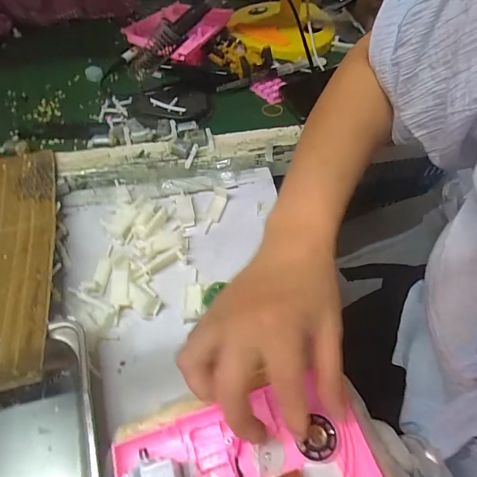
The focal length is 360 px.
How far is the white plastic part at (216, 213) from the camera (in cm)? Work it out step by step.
Edge pixels: (224, 188), (206, 234)
True size ≈ 5.7 cm
Size in pixels = √((224 - 206)² + (234 - 188)²) = 49 px
Distance = focal length · true size / size in pixels = 360 · 5.7 / 49 = 41.9 cm
